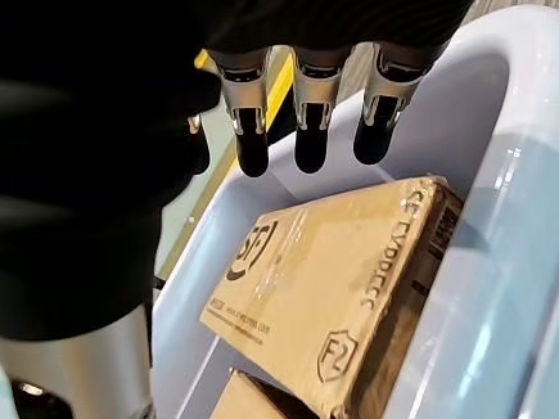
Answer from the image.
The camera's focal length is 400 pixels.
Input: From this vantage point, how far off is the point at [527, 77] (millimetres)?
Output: Around 114 mm.
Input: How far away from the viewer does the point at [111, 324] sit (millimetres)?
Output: Estimated at 79 mm.
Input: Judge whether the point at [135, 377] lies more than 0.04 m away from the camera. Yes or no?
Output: Yes.
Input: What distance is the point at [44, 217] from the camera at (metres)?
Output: Roughly 0.063 m from the viewpoint.
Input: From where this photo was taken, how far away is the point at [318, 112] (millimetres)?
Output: It's roughly 162 mm from the lens.
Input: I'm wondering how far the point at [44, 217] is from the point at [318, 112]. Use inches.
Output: Roughly 4.7 in in a straight line.
